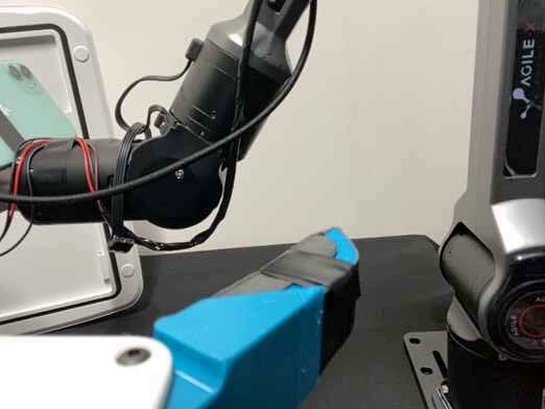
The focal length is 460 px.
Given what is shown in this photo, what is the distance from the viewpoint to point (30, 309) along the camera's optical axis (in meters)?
0.539

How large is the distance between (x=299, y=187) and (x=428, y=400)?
38.3cm

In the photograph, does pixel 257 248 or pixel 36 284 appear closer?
pixel 36 284

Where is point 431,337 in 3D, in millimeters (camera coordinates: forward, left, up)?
(470, -157, -131)

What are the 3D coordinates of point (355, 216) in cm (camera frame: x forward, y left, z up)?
(73.1, -13.0, -1.9)

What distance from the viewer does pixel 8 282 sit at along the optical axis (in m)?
0.529

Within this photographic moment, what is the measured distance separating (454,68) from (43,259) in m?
0.601

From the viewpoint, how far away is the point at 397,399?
1.313 ft

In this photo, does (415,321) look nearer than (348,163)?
Yes

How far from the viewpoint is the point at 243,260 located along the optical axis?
2.212 feet

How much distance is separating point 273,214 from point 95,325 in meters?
0.300

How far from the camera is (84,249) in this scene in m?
0.544

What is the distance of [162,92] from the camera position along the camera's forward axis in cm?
67.0

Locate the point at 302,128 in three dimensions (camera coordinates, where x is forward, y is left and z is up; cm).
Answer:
(69.3, -4.4, 11.3)

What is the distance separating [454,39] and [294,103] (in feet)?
0.790

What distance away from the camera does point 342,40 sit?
2.121ft

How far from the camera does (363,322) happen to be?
1.630 feet

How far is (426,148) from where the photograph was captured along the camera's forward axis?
71.0 centimetres

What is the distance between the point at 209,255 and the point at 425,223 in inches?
13.43

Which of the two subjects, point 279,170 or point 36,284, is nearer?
point 36,284

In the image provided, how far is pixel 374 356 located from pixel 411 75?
1.346 ft
